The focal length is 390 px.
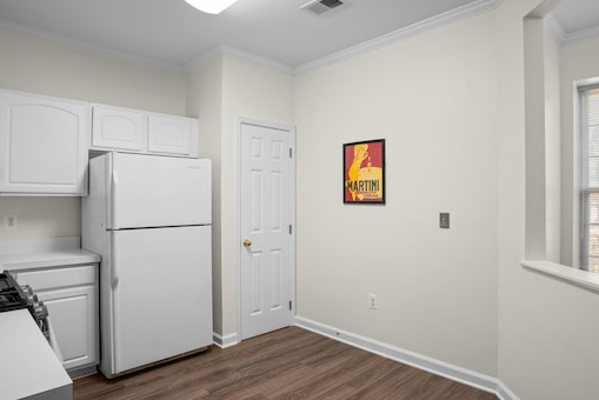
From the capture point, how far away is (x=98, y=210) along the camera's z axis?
302 centimetres

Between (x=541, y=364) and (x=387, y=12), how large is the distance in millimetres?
2442

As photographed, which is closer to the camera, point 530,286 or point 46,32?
point 530,286

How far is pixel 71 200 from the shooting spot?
3.33 metres

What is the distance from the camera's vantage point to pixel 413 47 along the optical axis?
3.08 metres

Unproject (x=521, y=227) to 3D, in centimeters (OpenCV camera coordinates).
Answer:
(133, 17, 233)

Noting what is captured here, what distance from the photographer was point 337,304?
3.62 m

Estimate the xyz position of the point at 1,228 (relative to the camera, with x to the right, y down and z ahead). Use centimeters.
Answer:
(-225, 22, 301)

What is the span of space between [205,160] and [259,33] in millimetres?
1111

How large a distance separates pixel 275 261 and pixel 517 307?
2.17m

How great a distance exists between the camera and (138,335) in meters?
2.93

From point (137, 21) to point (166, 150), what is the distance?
106 cm

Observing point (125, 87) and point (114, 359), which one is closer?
point (114, 359)

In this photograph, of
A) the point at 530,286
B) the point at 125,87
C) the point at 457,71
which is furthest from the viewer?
the point at 125,87

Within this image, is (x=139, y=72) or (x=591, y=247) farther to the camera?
(x=139, y=72)

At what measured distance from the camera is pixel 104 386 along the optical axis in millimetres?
2735

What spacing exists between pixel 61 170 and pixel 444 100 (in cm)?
289

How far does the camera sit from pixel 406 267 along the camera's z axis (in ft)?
10.1

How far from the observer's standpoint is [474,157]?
8.86 ft

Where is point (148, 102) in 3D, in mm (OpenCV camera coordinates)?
(-1421, -912, 3792)

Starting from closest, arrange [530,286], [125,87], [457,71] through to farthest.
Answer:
[530,286] → [457,71] → [125,87]

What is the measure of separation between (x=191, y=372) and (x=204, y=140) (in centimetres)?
201

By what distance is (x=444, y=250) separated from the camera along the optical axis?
285 centimetres
